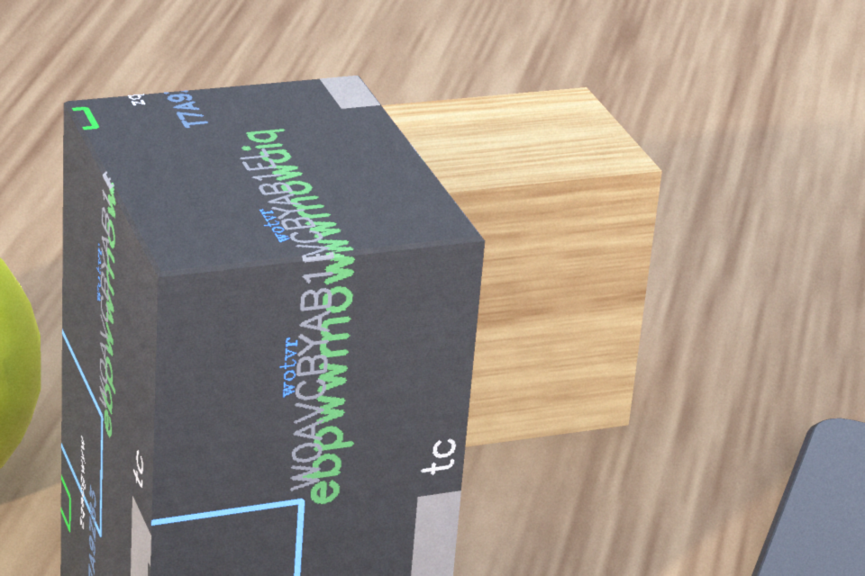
### Which object lies further away from the lens, the surface at (520, 247) or the surface at (113, 401)?
The surface at (520, 247).

### So how far away from us is the surface at (278, 164) in this picture (millimetres)?
About 543 mm.

### Is the surface at (373, 385) in front of the surface at (410, 3), as seen from the camera?
Yep.

